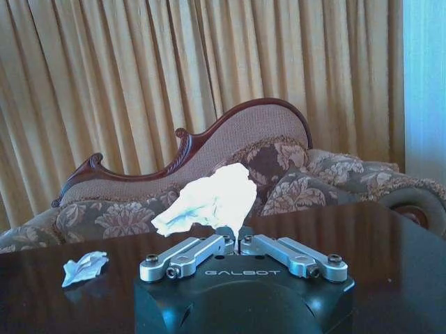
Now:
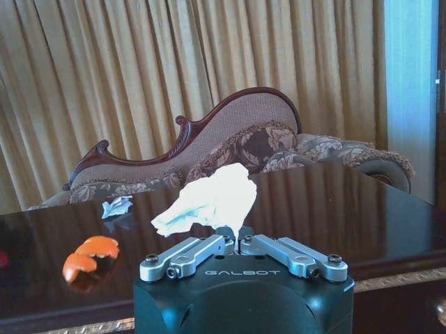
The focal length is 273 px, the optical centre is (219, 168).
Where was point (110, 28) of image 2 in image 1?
[108, 33]
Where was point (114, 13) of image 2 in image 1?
[113, 18]
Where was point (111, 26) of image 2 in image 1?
[109, 32]
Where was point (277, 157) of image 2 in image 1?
[289, 179]
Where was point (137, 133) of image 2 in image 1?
[135, 144]
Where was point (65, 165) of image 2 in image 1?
[58, 177]
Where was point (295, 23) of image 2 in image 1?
[304, 30]
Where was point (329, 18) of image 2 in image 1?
[342, 25]
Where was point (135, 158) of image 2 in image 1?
[133, 173]
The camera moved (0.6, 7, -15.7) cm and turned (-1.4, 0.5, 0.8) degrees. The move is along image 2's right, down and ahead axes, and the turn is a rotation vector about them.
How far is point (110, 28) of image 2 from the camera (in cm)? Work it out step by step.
In image 1: (108, 33)
Lens distortion: small
Corrected for the turn = (108, 33) rotated by (1.4, -0.5, -0.8) degrees = (102, 26)
Shift in x = 102 − 110 = -8 px, too small to triangulate
Estimated depth ≈ 221.0 cm
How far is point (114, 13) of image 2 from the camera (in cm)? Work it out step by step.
In image 1: (113, 18)
Lens distortion: small
Corrected for the turn = (113, 18) rotated by (1.4, -0.5, -0.8) degrees = (107, 10)
Shift in x = 107 − 114 = -7 px, too small to triangulate
Estimated depth ≈ 217.8 cm
